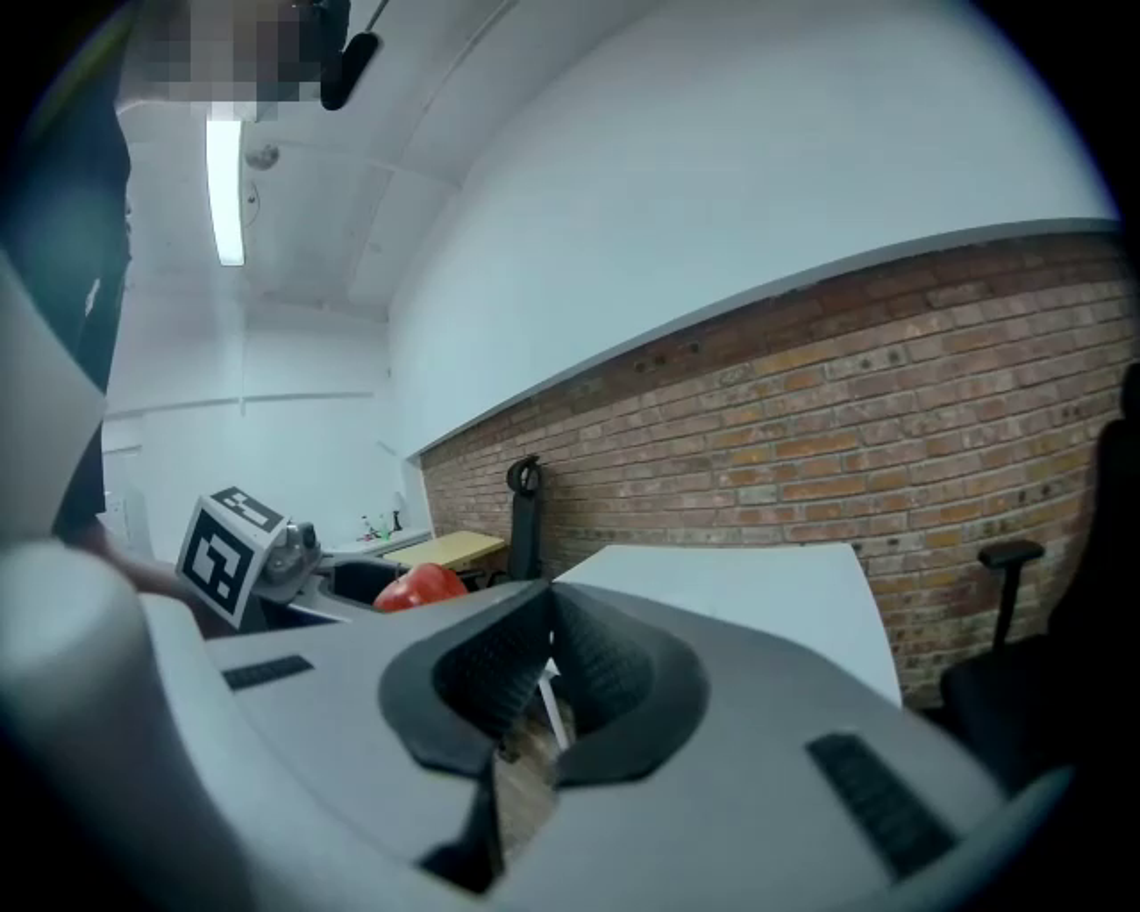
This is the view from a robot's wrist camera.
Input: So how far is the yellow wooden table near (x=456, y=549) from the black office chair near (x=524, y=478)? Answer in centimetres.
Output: 63.1
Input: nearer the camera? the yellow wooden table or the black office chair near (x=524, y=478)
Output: black office chair
